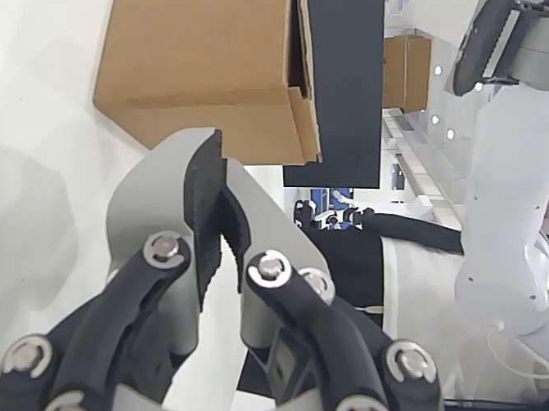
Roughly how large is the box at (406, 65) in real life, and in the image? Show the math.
True size ≈ 22.3 cm
Opposite edges: (406, 112), (407, 35)
Apparent size = √((407 - 406)² + (112 - 35)²) = 77 px
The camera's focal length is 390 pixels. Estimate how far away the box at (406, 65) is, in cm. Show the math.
Distance = focal length × true size / apparent size = 390 × 22.3 / 77 = 112.9 cm
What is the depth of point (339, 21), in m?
1.079
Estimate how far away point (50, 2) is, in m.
0.140
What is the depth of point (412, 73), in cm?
113.9
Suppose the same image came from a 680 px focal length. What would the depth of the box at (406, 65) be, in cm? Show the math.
Distance = focal length × true size / apparent size = 680 × 22.3 / 77 = 196.9 cm
